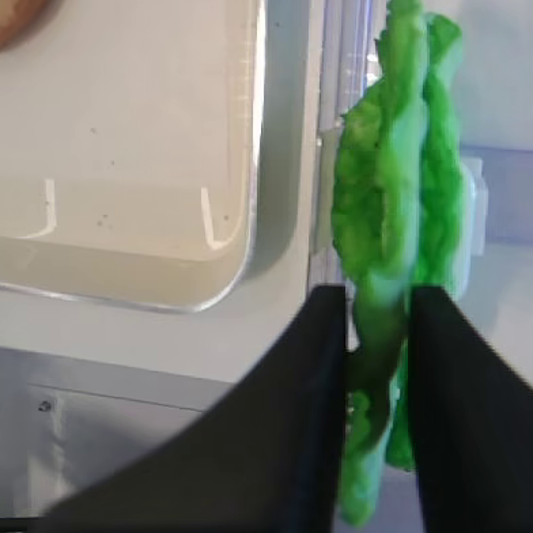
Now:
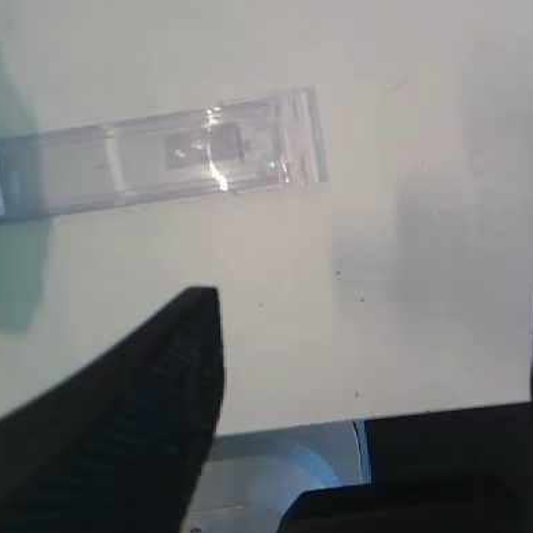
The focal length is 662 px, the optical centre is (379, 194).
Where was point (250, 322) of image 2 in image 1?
out of view
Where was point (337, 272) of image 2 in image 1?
out of view
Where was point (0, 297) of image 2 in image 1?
hidden
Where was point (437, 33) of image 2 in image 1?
out of view
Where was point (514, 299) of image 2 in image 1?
out of view
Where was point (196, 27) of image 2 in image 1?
out of view
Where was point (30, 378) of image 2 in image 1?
hidden
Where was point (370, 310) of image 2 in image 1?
out of view
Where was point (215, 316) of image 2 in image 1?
on the gripper
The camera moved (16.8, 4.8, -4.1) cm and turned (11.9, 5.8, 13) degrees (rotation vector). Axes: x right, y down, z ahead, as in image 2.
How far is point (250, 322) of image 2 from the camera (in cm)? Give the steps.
In image 1: out of view, so can't triangulate
Depth: about 27.1 cm
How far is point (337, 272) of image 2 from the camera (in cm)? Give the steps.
In image 1: out of view, so can't triangulate
Depth: about 27.1 cm
